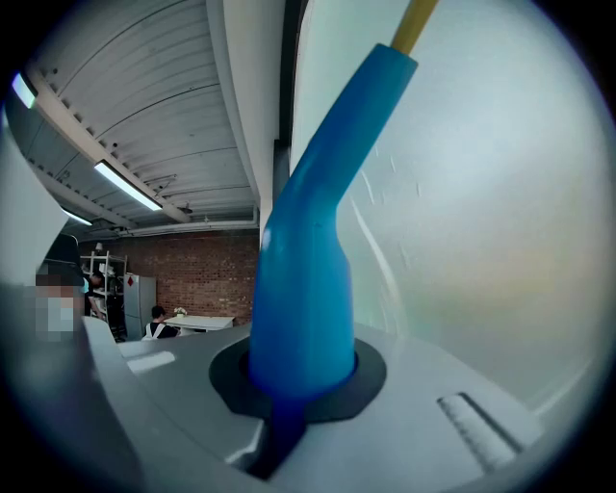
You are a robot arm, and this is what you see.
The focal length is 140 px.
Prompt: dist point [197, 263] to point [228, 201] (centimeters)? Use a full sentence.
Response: Going straight from point [197, 263] to point [228, 201] covers 141.7 centimeters.

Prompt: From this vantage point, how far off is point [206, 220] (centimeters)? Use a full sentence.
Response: Point [206, 220] is at a depth of 234.2 centimeters.

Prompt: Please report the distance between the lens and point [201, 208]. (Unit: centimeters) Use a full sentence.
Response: From the lens, point [201, 208] is about 248.2 centimeters away.

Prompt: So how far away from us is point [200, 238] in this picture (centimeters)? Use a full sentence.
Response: Measured from the camera, point [200, 238] is 265.5 centimeters away.

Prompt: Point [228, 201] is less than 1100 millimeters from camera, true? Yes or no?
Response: no

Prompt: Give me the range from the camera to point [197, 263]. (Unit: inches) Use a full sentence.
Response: The estimated depth of point [197, 263] from the camera is 99.7 inches.

